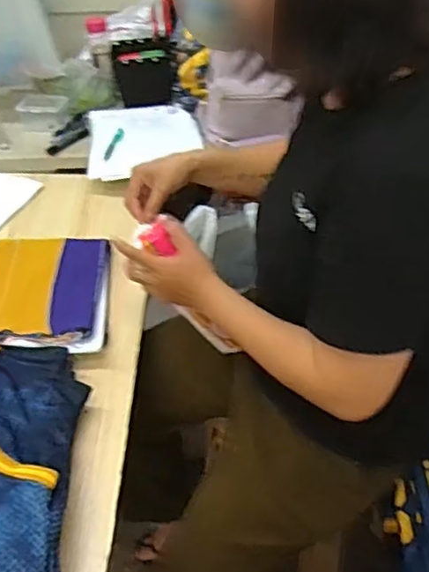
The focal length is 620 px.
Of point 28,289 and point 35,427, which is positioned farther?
point 28,289

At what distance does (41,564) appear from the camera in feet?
2.00

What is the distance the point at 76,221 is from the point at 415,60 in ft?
2.56

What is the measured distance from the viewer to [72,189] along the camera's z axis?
1.29 m

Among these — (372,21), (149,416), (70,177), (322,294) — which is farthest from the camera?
(70,177)

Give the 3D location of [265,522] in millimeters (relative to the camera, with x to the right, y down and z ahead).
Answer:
(69, 319, 833)

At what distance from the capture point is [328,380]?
0.69 meters

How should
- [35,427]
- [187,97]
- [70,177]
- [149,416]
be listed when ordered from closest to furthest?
[35,427]
[149,416]
[70,177]
[187,97]

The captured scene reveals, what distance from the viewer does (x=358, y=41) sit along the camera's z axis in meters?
0.61

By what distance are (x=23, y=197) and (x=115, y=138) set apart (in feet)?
0.77

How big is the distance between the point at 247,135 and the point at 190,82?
203 millimetres

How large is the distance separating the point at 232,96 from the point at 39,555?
0.96 metres

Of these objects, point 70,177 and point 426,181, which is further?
point 70,177

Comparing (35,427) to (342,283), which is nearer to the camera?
(342,283)

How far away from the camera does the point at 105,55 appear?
5.000 feet

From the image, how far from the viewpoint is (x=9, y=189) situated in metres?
1.28

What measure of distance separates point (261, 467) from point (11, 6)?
41.86 inches

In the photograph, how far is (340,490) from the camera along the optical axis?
0.83 meters

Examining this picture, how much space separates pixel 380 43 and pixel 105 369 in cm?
56.8

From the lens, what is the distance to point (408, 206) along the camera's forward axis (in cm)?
63.2

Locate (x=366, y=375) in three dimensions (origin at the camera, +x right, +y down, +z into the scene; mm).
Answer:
(167, 99, 676)

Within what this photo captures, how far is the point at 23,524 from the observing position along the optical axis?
2.048 ft

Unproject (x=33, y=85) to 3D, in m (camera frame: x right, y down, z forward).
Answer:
(-0.416, -0.459, 1.440)
